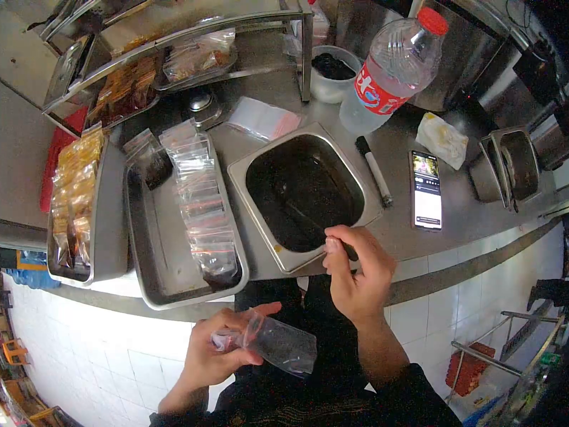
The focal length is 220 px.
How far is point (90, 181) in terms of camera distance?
0.278 meters

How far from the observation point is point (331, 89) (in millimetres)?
396

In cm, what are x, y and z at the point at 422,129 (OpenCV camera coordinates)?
(32.0, -18.5, 40.0)

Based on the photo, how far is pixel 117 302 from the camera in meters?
1.273

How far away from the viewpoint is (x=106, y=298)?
1250mm

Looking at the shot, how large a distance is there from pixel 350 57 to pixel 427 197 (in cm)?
33.7

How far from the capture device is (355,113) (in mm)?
395

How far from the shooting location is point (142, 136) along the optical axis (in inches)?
13.07

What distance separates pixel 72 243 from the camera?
10.97 inches

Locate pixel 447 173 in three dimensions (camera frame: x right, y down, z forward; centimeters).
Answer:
(37.8, -8.8, 39.6)

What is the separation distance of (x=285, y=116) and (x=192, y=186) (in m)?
0.233

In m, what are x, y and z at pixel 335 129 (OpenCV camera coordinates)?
(0.119, -0.187, 0.459)

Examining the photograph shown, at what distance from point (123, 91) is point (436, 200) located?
753 mm

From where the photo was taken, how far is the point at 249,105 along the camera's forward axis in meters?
0.423

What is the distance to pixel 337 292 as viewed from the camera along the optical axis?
233 millimetres
